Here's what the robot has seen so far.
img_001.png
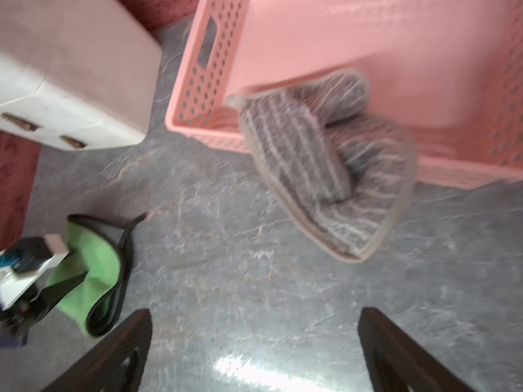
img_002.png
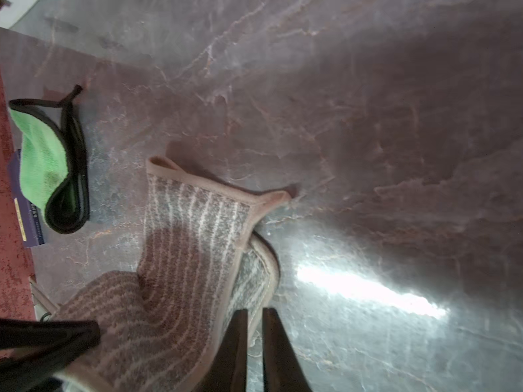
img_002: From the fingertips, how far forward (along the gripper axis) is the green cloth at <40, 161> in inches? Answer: 9.7 inches
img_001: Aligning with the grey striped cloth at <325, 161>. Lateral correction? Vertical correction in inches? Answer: right 2.3 inches, up 1.2 inches
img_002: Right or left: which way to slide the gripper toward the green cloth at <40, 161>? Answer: left
